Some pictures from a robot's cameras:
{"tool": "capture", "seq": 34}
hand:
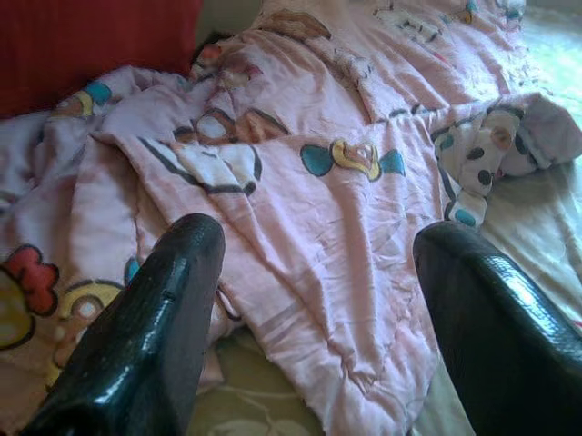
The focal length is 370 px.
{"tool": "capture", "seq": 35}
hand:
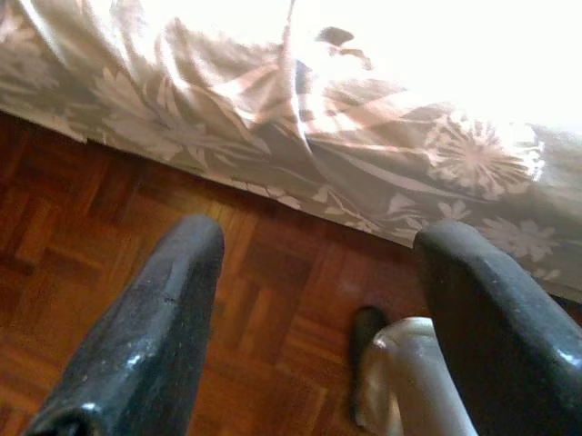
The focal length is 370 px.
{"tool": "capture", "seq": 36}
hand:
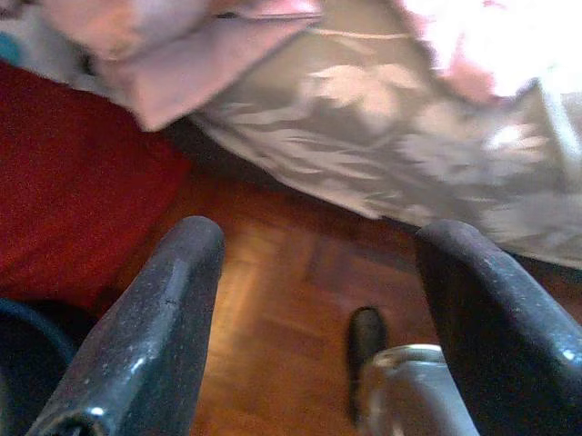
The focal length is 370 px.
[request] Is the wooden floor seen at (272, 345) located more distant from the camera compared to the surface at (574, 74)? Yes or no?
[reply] yes
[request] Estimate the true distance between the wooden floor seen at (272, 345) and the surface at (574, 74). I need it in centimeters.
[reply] 55.3 centimetres
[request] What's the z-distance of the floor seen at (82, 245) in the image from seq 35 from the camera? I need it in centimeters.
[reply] 75.1 centimetres
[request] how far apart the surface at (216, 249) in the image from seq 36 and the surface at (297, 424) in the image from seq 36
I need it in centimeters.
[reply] 62.4 centimetres
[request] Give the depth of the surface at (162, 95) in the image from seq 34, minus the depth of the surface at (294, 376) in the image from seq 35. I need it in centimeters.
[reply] -11.4 centimetres
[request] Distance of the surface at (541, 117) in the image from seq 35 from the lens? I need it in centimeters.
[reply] 26.4 centimetres
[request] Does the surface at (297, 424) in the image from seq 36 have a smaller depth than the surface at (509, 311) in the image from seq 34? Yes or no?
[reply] no
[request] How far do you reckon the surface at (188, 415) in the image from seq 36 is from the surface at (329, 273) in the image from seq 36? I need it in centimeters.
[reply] 60.4 centimetres
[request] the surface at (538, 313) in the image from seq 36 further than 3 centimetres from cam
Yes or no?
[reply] yes
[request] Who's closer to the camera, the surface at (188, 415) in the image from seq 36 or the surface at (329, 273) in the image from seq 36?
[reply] the surface at (188, 415) in the image from seq 36
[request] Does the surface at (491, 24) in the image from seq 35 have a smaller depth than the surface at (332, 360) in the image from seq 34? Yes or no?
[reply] yes
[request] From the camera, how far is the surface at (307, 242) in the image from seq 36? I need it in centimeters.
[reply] 67.7 centimetres
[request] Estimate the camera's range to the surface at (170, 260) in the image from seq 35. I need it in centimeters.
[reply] 7.3 centimetres
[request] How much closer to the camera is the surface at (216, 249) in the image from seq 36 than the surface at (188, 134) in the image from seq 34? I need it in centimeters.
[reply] 40.9 centimetres
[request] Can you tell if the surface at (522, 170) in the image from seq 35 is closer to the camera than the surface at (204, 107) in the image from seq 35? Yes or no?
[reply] yes
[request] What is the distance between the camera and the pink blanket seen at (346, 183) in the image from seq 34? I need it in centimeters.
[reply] 44.8 centimetres
